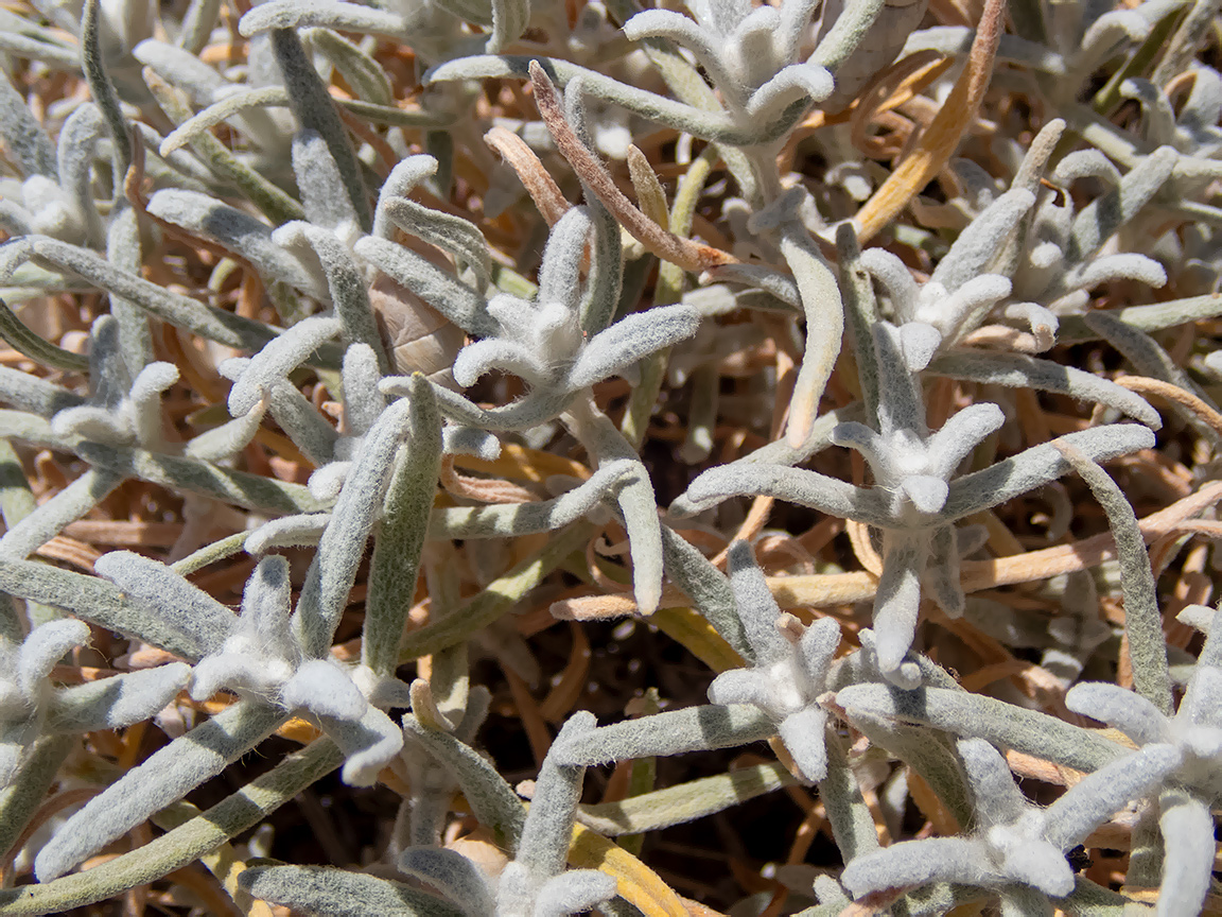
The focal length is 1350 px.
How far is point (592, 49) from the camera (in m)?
0.140
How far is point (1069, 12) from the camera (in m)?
0.139
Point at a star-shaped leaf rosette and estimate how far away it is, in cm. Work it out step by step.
Location: (913, 488)
Opposite edges: (697, 506), (1148, 429)
Size in the image = sqrt((1148 - 697)^2 + (506 - 429)^2) = 458 px
Real size: about 3.9 cm
Depth = focal length * real size / size in the image = 1350 * 3.9 / 458 = 11.5 cm
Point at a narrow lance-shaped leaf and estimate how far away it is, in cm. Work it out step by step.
Location: (402, 531)
Opposite edges: (378, 673), (426, 382)
Size in the image = sqrt((426 - 378)^2 + (673 - 382)^2) = 295 px
Real size: about 2.5 cm
Depth = focal length * real size / size in the image = 1350 * 2.5 / 295 = 11.4 cm
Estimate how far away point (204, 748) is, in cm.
11.1
